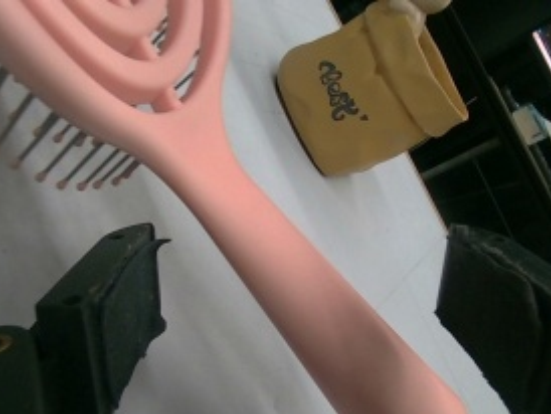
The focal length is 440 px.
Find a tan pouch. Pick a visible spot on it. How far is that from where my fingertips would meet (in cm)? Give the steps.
Where the fingertips would meet: at (299, 266), depth ~ 11.2 cm
Tan pouch: at (371, 95), depth ~ 21.6 cm
Ahead = object depth - fingertip depth = 21.6 - 11.2 = 10.4 cm
Right of the fingertips ~ 4.4 cm
Down from the fingertips ~ -7.8 cm
Straight-line distance = sqrt(ahead**2 + right**2 + down**2) = sqrt(10.4**2 + 4.4**2 + (-7.8)**2) = 13.7 cm
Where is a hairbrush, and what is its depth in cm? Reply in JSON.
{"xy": [131, 85], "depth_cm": 7.5}
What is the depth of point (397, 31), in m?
0.205
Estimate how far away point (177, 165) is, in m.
0.082
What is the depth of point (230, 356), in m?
0.141
